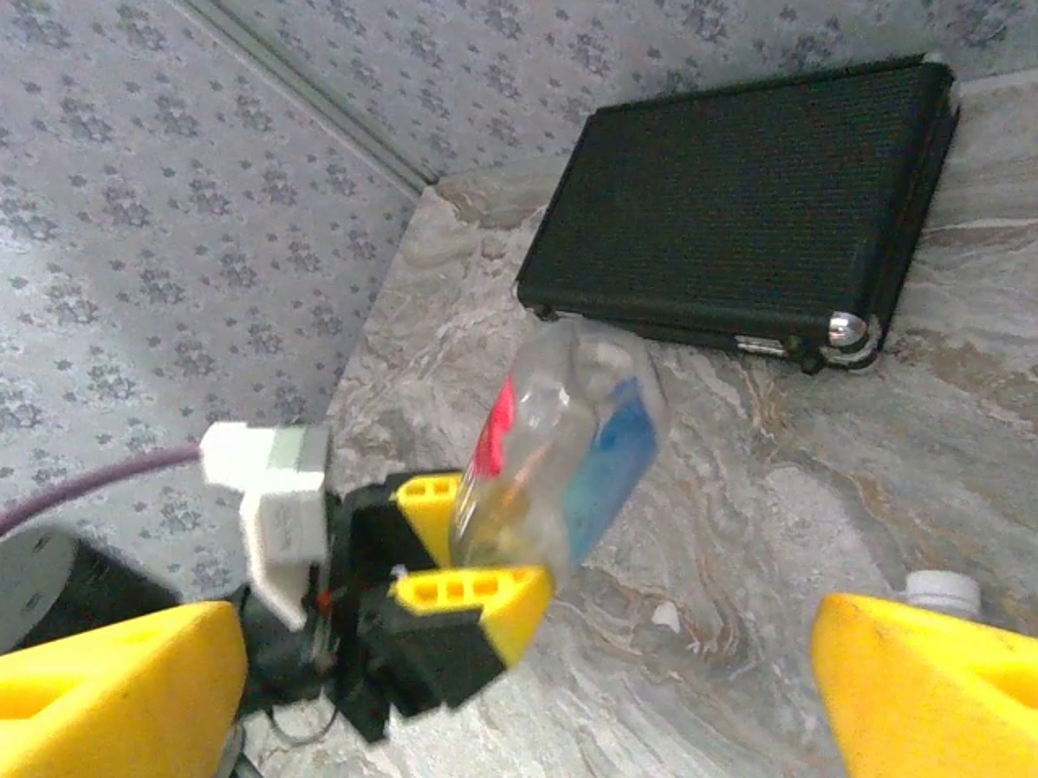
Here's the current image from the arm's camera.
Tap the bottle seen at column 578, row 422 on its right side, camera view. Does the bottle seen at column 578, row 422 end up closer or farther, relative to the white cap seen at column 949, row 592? farther
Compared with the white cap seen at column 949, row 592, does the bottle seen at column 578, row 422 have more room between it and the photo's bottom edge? yes
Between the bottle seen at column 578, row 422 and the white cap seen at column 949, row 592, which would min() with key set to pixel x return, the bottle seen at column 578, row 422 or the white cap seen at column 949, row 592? the bottle
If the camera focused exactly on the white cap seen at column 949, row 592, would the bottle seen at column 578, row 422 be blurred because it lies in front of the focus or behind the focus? in front of the focus
